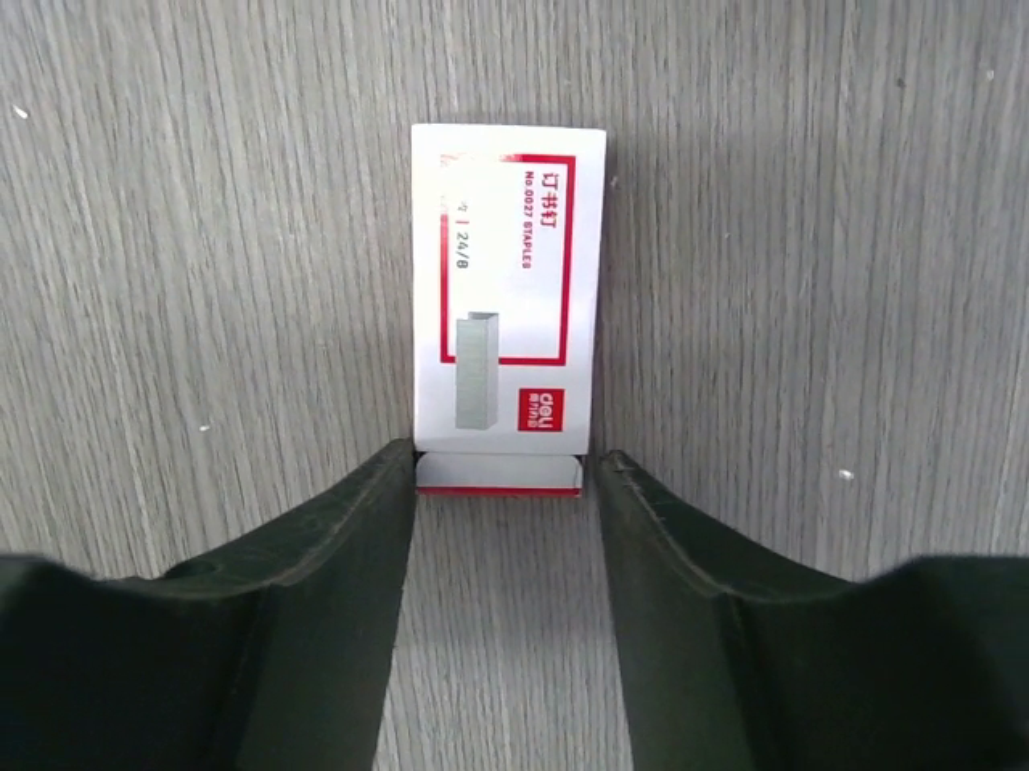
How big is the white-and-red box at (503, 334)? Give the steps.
Physical size ≈ 7.7 cm
Edges: (499, 494), (509, 126)
Size in the image = √((509 − 499)² + (494 − 126)²) = 368 px
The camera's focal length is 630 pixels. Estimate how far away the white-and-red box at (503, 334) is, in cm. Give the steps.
Distance = focal length × physical size ÷ size in the image = 630 × 7.7 ÷ 368 = 13.2 cm
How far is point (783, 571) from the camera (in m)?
0.076
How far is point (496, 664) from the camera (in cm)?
16.7
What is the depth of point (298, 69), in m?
0.130
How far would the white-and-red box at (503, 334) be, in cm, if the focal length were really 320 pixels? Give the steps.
Distance = focal length × physical size ÷ size in the image = 320 × 7.7 ÷ 368 = 6.7 cm
